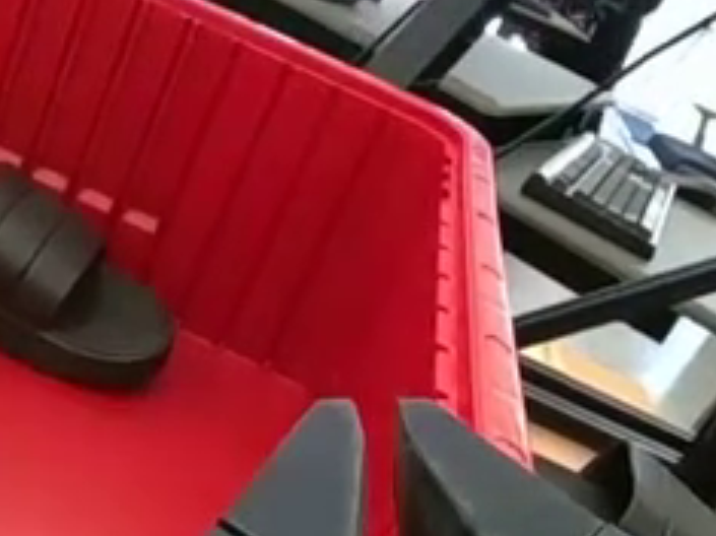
Compute the depth difference, the point at (297, 254) minus the point at (53, 318).
a: 40mm
b: 144mm
c: 273mm
d: 76mm
d
Which is closer to the camera if you compare the point at (568, 260) and the point at (25, 236)?
a: the point at (568, 260)
b: the point at (25, 236)
b
The point at (53, 318) is how far from the point at (568, 260)?
a: 660mm
b: 939mm
a
Calculate the distance from the point at (598, 220) to the point at (297, 254).
a: 263mm
b: 120mm
c: 575mm
c
Is the point at (598, 220) nearer to the camera than the point at (409, 193), or the other way round?
a: the point at (598, 220)
b: the point at (409, 193)
b
How far from the camera would you say the point at (89, 68) is?
a: 526mm
b: 324mm
a
